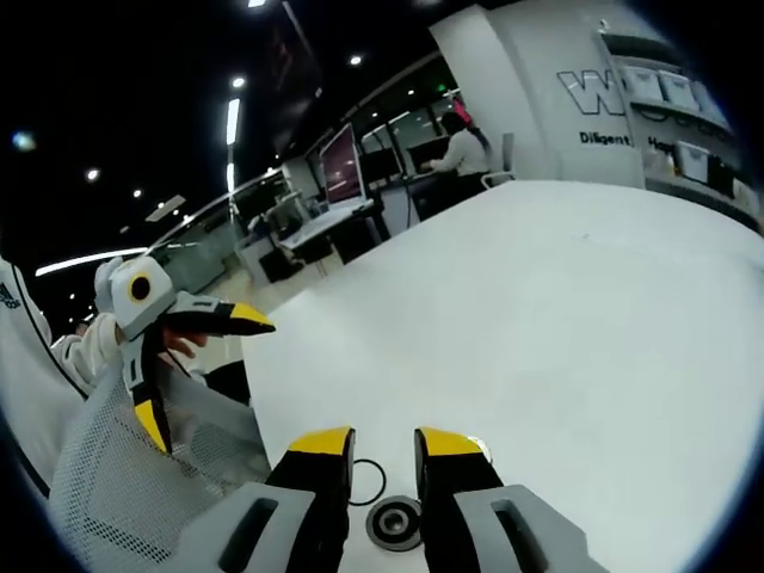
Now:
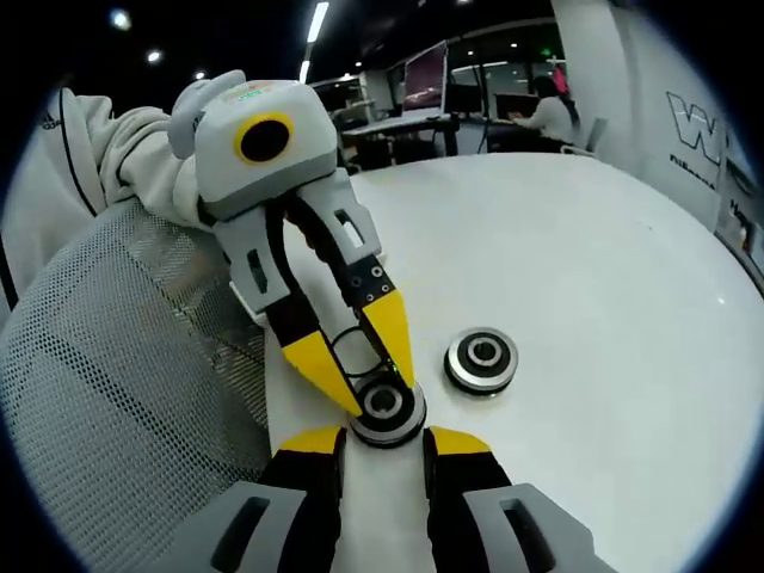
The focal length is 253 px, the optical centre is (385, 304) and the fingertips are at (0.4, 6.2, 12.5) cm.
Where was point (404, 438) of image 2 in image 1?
[414, 545]
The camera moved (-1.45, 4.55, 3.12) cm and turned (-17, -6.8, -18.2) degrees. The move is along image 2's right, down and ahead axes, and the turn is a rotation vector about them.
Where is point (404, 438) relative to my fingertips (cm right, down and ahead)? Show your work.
In image 1: (414, 545)
Lens distortion: too large to triangulate
Depth by eye ~ 11.1 cm
Right of the camera ~ 0.9 cm
Down from the camera ~ 6.6 cm
From the fingertips = (right, down, depth) - fingertips = (0.9, 6.6, 11.1) - (0.4, 6.2, 12.5) = (0.5, 0.4, -1.4) cm
Would the fingertips close on that exact spot? yes
